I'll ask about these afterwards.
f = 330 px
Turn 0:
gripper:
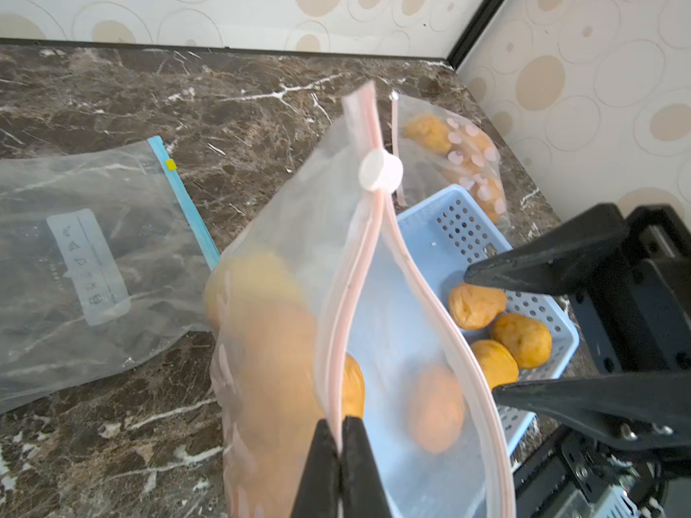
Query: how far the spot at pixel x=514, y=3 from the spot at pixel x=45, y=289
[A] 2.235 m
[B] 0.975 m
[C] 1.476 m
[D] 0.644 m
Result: [B]
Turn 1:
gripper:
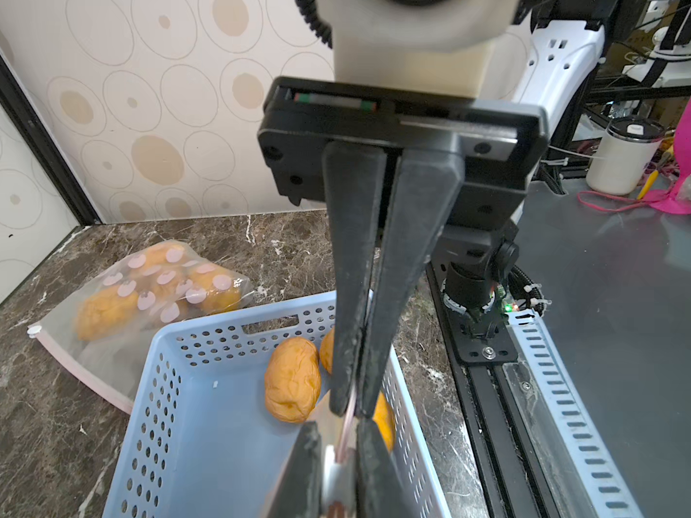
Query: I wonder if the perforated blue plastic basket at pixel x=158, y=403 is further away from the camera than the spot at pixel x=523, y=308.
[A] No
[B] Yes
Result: [A]
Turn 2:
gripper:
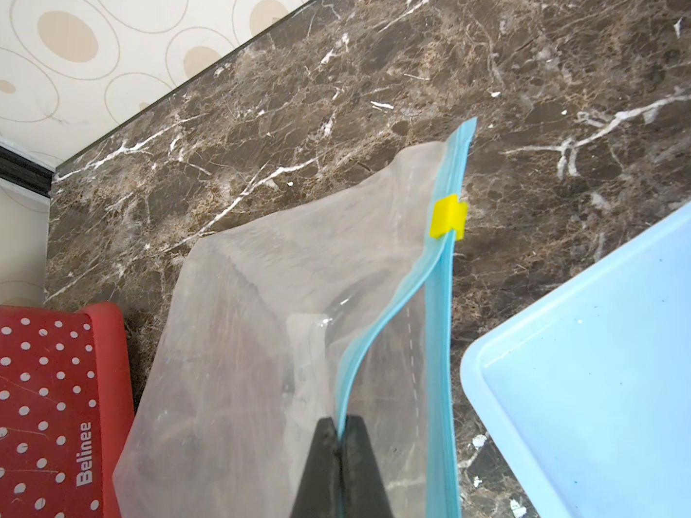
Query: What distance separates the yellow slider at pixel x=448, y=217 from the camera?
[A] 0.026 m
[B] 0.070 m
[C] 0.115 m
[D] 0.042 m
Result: [C]
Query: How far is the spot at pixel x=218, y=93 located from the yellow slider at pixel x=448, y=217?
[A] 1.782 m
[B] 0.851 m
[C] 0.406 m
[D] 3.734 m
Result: [C]
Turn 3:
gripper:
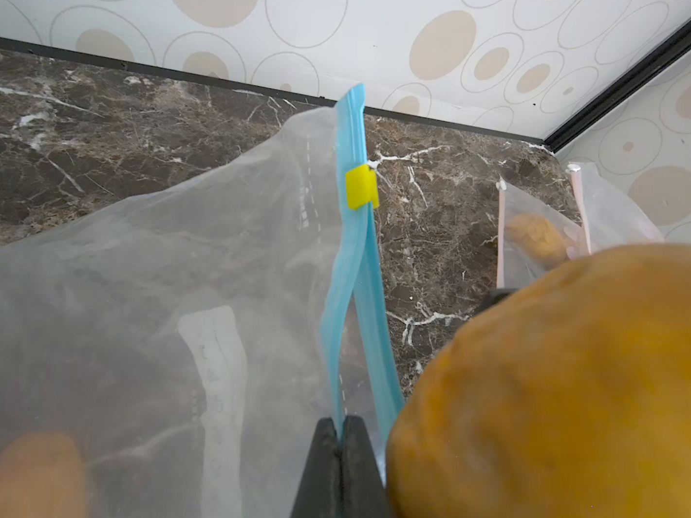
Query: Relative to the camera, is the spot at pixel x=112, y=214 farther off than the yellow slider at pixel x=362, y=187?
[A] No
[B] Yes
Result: [B]
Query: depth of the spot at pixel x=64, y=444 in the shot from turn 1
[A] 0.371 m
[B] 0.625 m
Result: [A]
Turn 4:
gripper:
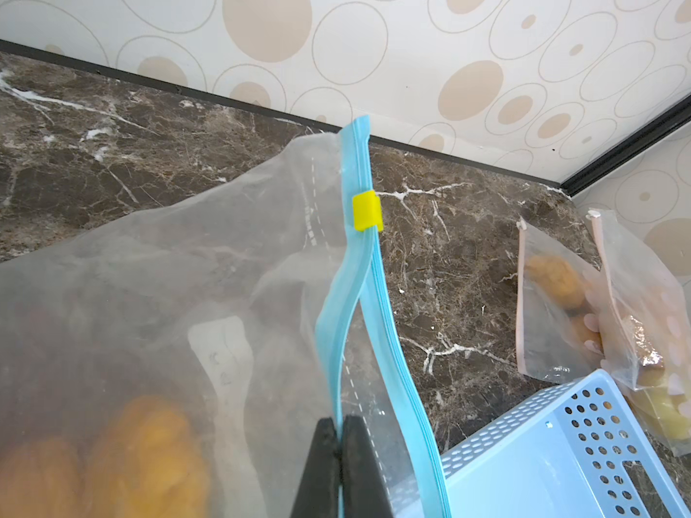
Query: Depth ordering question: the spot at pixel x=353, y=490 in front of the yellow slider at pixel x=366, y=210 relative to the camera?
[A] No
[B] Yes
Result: [B]
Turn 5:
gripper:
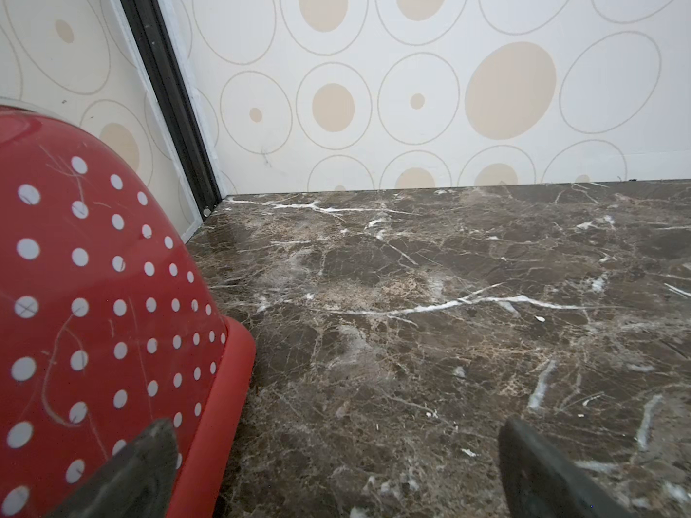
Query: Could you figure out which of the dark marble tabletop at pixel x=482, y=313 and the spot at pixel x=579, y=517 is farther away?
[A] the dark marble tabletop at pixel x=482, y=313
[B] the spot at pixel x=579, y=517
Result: [A]
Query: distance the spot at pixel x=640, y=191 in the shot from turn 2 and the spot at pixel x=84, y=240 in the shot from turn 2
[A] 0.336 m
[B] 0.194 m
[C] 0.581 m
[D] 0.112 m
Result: [C]
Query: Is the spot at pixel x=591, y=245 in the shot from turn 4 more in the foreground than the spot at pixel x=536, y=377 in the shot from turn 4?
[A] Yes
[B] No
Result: [B]
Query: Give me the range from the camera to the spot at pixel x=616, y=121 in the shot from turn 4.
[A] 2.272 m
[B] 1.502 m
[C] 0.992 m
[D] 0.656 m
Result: [D]
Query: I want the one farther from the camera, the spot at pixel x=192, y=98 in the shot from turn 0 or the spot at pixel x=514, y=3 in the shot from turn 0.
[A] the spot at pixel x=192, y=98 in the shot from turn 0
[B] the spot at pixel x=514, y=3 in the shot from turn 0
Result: [B]
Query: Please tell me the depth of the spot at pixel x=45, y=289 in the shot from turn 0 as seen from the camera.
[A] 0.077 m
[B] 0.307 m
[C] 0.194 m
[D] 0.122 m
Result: [B]
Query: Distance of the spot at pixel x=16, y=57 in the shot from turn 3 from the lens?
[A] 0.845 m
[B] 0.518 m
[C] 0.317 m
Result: [C]
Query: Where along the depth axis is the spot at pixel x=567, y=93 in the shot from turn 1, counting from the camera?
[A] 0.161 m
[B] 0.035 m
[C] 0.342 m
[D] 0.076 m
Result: [C]
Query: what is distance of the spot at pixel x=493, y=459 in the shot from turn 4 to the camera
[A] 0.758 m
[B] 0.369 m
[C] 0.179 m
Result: [B]
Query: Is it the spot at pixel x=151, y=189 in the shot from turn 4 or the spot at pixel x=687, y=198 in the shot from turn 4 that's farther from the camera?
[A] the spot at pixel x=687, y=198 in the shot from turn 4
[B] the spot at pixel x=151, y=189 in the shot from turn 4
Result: [A]
